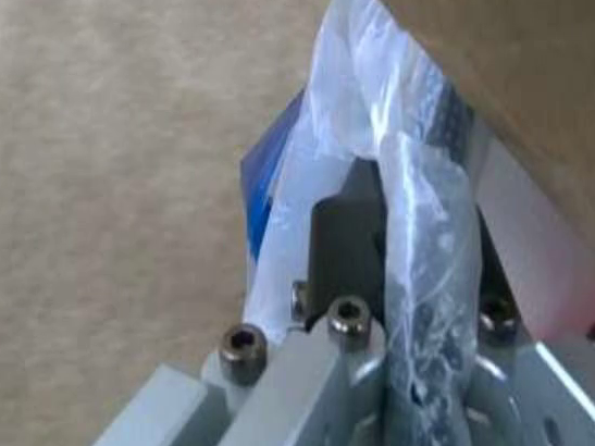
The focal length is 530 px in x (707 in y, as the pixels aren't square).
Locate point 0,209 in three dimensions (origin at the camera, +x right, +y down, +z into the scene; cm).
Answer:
(-22.7, -0.8, 42.1)

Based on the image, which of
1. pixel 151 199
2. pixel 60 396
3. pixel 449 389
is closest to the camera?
pixel 449 389

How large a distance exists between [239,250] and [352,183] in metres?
0.325

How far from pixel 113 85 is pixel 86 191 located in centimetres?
7.9

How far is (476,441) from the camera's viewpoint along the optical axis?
94mm

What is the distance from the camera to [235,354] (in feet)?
0.307

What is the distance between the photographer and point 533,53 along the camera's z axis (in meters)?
0.071

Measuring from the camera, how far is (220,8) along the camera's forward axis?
51.7 centimetres

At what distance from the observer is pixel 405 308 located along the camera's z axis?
0.099m

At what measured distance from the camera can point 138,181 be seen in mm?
447

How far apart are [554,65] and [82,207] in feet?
1.366

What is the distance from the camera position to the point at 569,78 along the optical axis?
71 mm

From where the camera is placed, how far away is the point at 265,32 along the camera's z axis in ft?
1.705

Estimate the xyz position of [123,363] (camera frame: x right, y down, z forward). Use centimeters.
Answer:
(-12.8, 7.8, 40.6)

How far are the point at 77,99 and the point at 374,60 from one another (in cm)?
38.9

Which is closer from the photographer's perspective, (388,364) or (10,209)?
(388,364)

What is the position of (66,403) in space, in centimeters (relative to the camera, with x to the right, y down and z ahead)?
(-16.3, 9.6, 39.2)

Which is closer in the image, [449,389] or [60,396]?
[449,389]

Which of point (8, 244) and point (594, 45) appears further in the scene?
point (8, 244)

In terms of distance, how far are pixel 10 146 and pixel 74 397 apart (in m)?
0.161

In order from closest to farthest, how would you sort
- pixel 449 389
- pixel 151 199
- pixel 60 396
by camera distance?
1. pixel 449 389
2. pixel 60 396
3. pixel 151 199

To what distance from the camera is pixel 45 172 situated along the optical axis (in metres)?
0.435

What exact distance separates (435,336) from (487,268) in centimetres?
2.1
